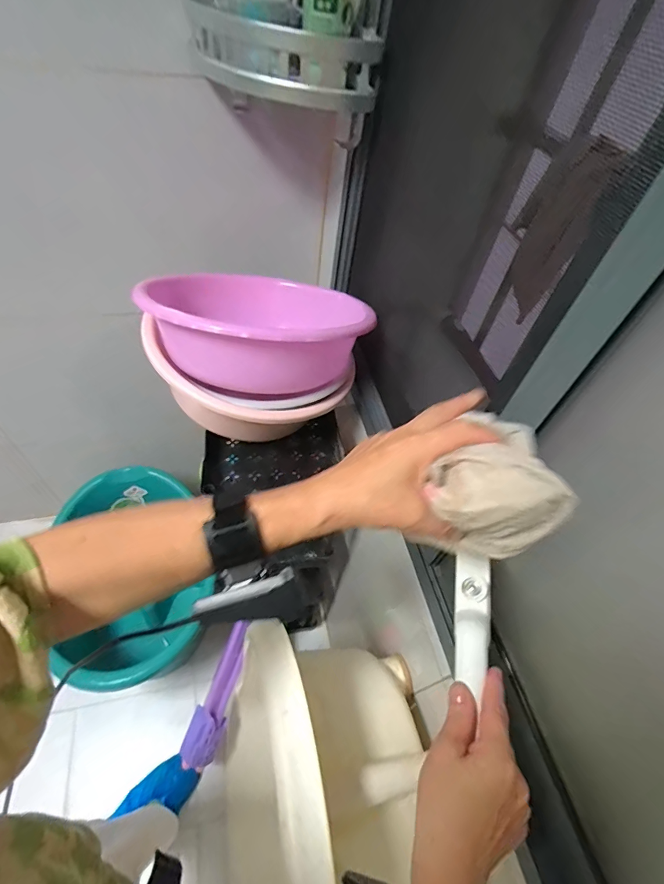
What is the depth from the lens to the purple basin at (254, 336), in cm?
61.0
